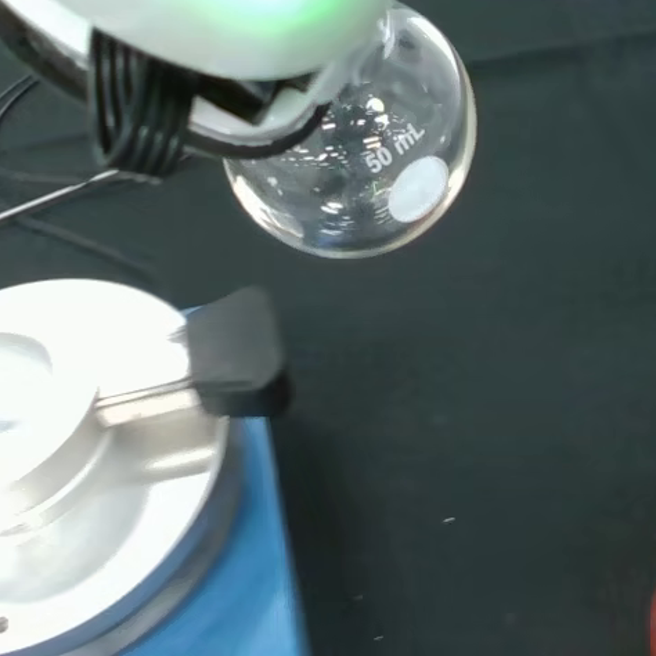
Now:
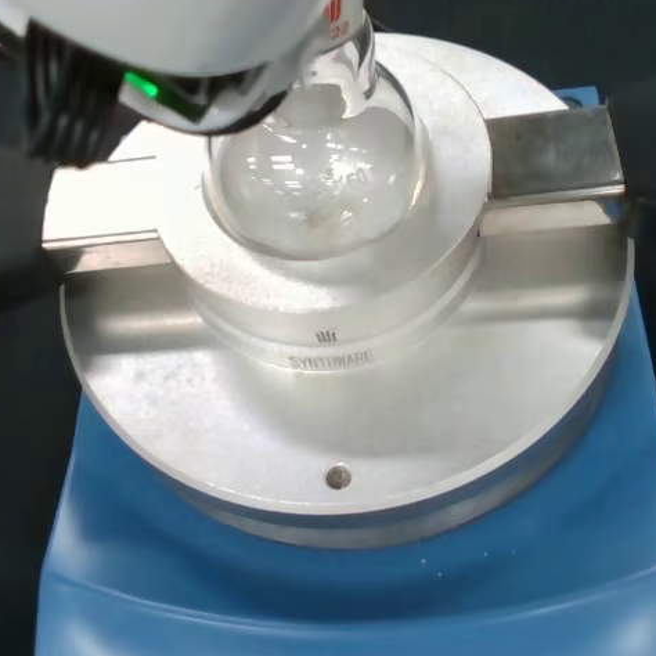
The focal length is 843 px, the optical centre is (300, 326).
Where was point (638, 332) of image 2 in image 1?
[262, 478]
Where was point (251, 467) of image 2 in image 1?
out of view
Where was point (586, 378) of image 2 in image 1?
[189, 520]
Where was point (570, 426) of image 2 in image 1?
[191, 559]
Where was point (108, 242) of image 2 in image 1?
out of view
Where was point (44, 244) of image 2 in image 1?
out of view
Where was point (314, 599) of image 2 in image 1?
out of view
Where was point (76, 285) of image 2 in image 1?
out of view
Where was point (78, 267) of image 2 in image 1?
out of view
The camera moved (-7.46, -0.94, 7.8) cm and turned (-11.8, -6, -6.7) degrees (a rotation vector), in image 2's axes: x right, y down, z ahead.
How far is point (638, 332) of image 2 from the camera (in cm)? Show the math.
Same point in image 1: (262, 478)
Lens distortion: small
Without the rotation = (262, 478) rotated by (11.8, 6, 6.7) degrees = (343, 303)
Parallax in x = 343 - 638 = -295 px
Pixels from centre = 343 - 300 = 43 px
Depth = (focal length × move right - pixels from centre × move ahead) / parallax = (843 × (-7.46) - 43 × 7.8) / (-295) = (-6288.78 - 335.4) / (-295) = -6624.18 / (-295) = 22.5 cm
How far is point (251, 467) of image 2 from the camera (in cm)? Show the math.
Same point in image 1: out of view, so can't triangulate
Depth ≈ 19.5 cm
